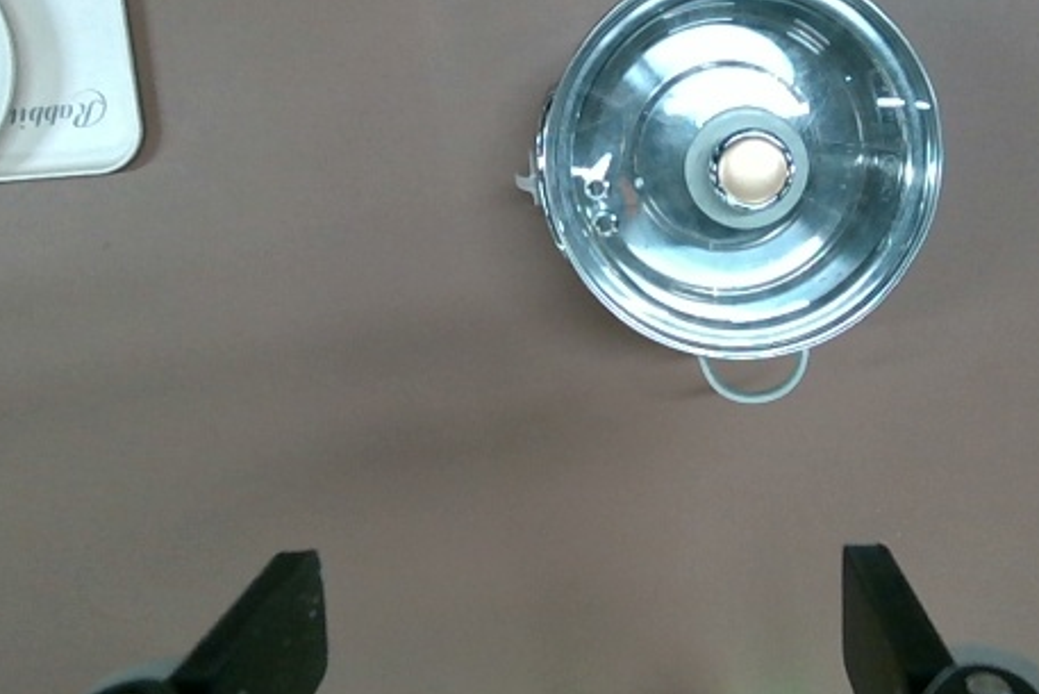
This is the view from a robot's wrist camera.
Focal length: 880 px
Operator: Is the steel pot at pixel (735, 176) less than 16 inches wide? True or false?
Robot: True.
Operator: Horizontal centring check: should the steel pot at pixel (735, 176) move left or right, with the camera held still?
Robot: left
